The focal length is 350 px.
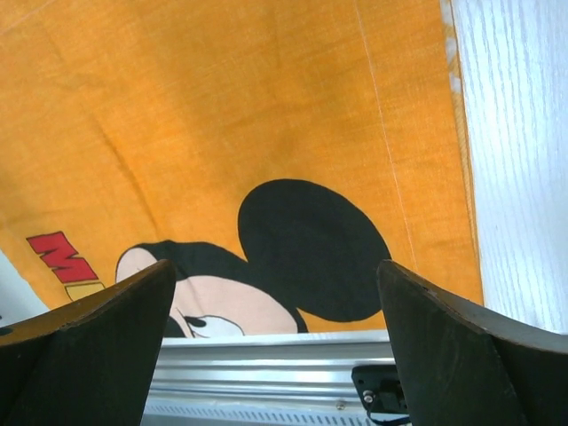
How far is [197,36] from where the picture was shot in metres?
0.249

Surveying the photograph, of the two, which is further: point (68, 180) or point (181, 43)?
point (68, 180)

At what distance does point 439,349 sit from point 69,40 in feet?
1.106

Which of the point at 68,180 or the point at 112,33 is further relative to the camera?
the point at 68,180

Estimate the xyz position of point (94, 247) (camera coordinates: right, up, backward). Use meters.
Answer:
(-0.222, -0.036, -0.404)

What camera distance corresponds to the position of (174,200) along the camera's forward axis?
0.332 metres

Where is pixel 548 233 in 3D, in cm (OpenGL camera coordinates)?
(19.4, -1.3, -25.2)

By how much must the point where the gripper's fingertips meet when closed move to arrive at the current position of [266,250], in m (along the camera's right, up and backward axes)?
(-0.013, -0.013, -0.183)

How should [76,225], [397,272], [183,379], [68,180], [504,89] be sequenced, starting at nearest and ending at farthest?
1. [397,272]
2. [504,89]
3. [68,180]
4. [76,225]
5. [183,379]

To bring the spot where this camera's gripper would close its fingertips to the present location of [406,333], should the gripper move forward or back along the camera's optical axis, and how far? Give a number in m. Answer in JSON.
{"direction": "back", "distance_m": 0.033}

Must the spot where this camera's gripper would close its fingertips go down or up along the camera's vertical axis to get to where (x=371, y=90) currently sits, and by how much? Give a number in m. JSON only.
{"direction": "up", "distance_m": 0.105}

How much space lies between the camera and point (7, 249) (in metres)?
0.461

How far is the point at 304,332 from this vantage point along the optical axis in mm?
376

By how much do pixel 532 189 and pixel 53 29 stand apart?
387mm

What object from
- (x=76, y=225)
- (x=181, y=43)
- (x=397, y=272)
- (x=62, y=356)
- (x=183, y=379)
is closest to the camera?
(x=62, y=356)

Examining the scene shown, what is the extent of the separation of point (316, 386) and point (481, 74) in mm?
371

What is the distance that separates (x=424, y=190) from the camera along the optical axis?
26.0 centimetres

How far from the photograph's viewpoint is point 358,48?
225 mm

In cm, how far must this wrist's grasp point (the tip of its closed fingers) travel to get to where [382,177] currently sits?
14.8

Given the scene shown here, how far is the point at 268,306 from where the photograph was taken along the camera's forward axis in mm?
372

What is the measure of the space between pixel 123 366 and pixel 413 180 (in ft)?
0.737

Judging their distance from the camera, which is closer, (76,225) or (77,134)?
(77,134)

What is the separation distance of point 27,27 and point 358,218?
1.039 ft

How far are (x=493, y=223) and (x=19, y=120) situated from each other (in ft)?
1.436

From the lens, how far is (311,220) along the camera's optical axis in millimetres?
301

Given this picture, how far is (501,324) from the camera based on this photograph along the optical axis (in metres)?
0.080

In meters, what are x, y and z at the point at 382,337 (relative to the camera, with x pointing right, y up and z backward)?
(0.100, -0.124, -0.353)
